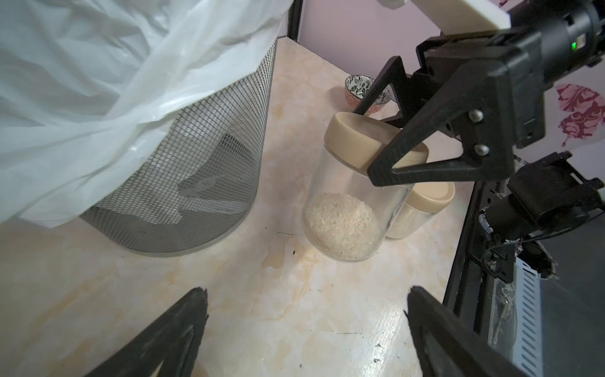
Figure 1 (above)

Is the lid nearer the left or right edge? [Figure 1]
Right
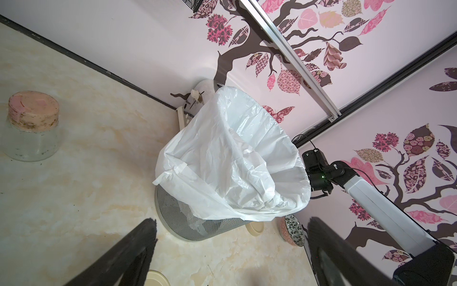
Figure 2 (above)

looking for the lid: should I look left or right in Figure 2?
Left
